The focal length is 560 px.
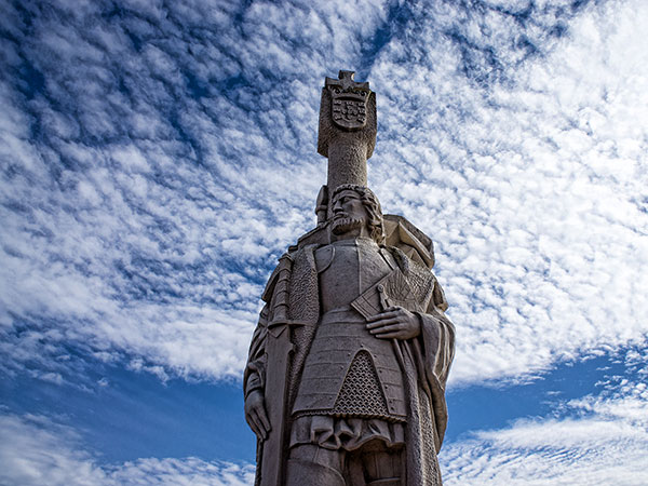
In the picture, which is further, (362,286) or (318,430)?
(362,286)

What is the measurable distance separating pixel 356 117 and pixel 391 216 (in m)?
2.05

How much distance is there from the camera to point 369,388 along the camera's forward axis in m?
5.00

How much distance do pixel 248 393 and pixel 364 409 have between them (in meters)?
1.37

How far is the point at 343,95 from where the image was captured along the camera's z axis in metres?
8.84

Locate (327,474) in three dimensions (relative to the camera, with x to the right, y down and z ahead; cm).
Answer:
(3, 195, 470)

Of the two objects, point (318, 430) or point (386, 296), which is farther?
point (386, 296)

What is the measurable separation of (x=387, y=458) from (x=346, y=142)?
15.9 ft

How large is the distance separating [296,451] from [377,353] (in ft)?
3.75

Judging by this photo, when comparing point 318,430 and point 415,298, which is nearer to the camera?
point 318,430

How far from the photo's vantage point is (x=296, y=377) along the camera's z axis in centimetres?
529

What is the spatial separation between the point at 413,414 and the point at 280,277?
2099 millimetres

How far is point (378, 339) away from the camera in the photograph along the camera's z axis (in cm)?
538

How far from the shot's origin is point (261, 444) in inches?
212

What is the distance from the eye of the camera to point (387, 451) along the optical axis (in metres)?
4.95

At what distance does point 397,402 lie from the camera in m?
5.02

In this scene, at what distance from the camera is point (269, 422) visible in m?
5.25

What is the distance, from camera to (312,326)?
18.4 ft

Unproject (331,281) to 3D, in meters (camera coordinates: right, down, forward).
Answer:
(0.07, 0.41, 5.93)

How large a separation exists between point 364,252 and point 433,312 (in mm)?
1014

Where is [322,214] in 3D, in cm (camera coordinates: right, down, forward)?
(-2, -39, 768)
